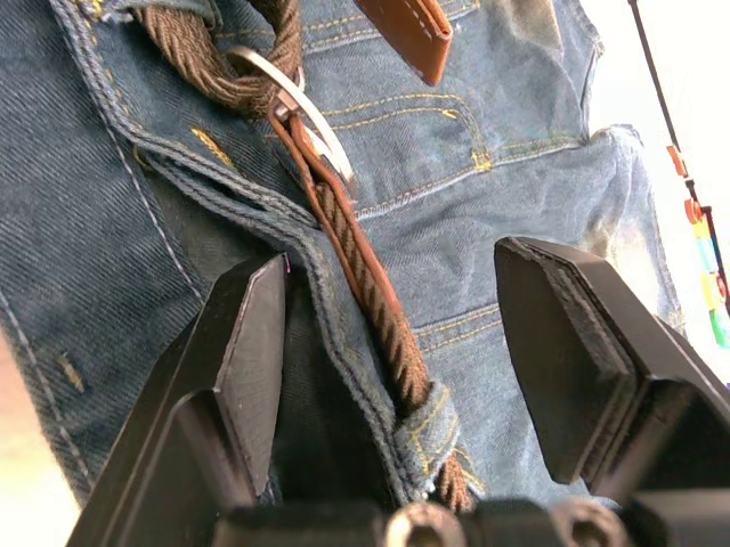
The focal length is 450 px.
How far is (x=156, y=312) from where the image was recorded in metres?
0.096

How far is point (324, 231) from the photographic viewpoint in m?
0.101

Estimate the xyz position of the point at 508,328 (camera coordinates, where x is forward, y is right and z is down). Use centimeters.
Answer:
(9.2, 2.9, 1.3)

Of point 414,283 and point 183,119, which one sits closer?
point 183,119

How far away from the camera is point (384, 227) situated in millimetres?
155

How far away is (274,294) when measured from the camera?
84mm

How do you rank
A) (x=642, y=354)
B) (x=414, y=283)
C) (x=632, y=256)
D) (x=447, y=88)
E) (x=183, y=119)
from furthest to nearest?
(x=632, y=256) > (x=447, y=88) > (x=414, y=283) > (x=183, y=119) > (x=642, y=354)

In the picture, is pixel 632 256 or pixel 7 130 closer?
pixel 7 130

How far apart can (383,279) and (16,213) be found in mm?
76

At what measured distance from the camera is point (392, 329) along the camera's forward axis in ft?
0.317

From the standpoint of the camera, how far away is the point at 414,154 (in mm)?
173

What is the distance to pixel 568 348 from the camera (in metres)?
0.068

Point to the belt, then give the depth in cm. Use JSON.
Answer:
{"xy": [365, 286], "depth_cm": 9.9}

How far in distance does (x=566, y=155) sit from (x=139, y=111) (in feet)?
0.816

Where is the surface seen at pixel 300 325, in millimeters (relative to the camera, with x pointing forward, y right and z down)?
(96, -15, 13)

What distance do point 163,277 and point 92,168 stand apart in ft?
0.092

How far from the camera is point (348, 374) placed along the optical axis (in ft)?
0.296

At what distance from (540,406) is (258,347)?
0.051m
